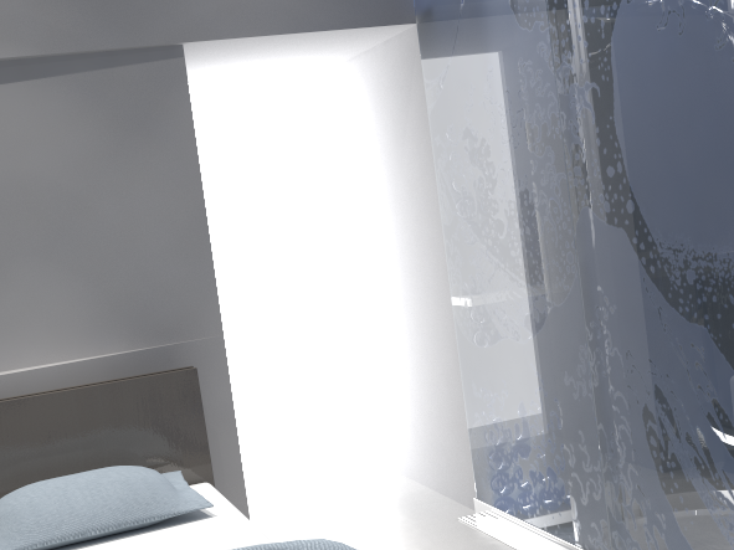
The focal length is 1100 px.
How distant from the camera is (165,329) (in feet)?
13.4

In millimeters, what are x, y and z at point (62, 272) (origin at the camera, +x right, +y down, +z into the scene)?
(-1105, -9, 3938)

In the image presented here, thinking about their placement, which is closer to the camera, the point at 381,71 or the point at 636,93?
the point at 636,93

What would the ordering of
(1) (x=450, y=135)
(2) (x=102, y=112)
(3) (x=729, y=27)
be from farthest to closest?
(1) (x=450, y=135) → (2) (x=102, y=112) → (3) (x=729, y=27)

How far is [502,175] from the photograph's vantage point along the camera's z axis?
390 cm

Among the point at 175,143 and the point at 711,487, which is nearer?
the point at 711,487

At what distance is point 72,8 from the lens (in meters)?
3.90

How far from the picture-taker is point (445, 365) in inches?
184

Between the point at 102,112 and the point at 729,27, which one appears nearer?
the point at 729,27

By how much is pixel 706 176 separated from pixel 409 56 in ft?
6.39

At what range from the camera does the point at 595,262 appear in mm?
3376

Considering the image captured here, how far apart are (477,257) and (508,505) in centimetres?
96

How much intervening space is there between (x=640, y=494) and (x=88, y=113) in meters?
2.30

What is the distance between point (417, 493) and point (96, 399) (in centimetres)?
176

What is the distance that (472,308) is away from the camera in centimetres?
428

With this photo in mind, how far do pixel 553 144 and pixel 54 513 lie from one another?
1.92m

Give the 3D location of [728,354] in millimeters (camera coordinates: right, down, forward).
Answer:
(914, 202, 2861)

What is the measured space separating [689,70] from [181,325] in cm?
208

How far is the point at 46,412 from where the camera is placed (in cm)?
371

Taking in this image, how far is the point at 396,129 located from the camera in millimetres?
4782

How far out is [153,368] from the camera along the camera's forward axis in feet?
13.2

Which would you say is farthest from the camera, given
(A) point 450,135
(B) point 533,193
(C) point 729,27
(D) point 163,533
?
(A) point 450,135

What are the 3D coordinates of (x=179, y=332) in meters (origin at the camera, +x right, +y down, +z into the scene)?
(-0.70, 0.21, 4.09)
